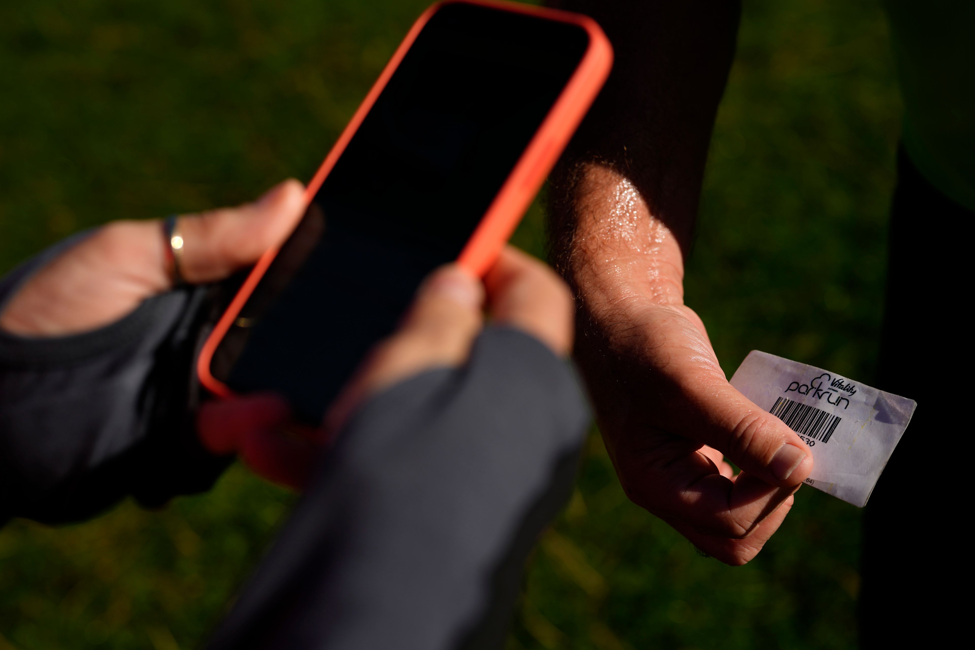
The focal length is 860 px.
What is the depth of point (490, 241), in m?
0.357
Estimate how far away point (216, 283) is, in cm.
41.6
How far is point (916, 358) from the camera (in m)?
0.539
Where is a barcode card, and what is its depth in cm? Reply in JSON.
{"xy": [829, 420], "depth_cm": 40.8}
